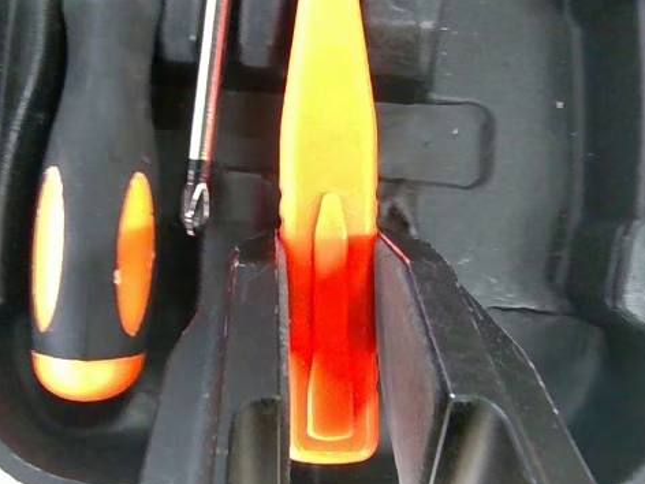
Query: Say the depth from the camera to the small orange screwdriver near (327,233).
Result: 0.093 m
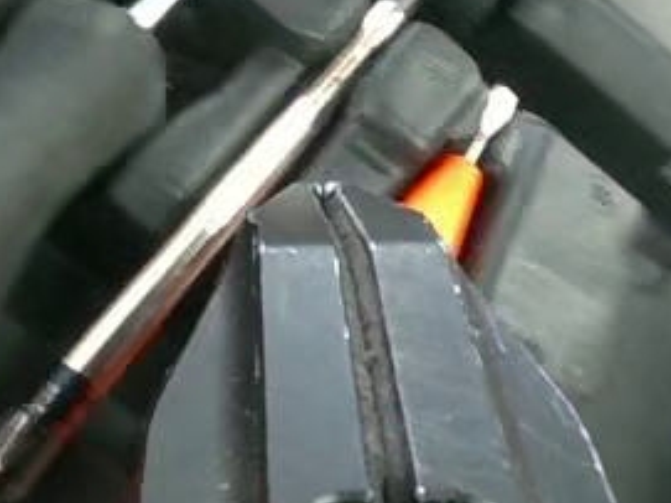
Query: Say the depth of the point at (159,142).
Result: 0.108 m
